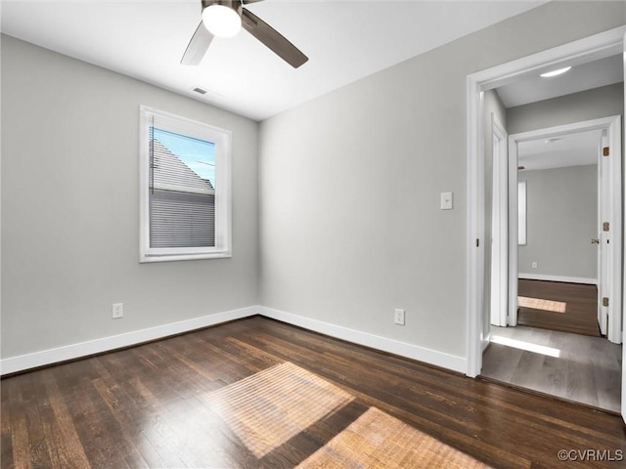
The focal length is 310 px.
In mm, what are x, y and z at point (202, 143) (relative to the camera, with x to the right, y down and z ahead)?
(-1252, -1040, 3484)

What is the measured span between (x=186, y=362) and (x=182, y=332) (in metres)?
0.80

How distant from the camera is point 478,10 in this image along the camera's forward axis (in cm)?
199

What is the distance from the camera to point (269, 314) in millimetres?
3809

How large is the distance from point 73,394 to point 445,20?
11.5ft

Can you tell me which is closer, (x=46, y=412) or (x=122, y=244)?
(x=46, y=412)

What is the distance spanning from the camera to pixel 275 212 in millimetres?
3775

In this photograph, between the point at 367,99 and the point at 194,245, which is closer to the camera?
the point at 367,99

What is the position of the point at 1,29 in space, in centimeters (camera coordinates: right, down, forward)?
(-222, -146, 219)

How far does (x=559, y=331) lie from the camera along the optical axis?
126 inches

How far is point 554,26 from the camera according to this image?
6.22ft

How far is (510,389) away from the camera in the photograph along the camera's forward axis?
203 cm

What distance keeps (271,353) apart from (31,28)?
3.03m

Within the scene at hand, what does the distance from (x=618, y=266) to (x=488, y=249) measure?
44.6 inches

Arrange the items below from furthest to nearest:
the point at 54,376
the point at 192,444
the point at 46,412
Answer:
the point at 54,376, the point at 46,412, the point at 192,444

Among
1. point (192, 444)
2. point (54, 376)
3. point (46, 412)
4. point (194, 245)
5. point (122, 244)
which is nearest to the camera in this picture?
point (192, 444)

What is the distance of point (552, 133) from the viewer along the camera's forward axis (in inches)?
127

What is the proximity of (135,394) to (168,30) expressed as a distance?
2492mm

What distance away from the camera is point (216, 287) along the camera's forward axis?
3.53 meters

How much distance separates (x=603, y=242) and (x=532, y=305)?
170 centimetres

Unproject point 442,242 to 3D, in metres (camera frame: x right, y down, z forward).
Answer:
(1.00, 0.06, 2.37)

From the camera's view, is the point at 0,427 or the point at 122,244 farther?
the point at 122,244

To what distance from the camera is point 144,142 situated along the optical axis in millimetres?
2941
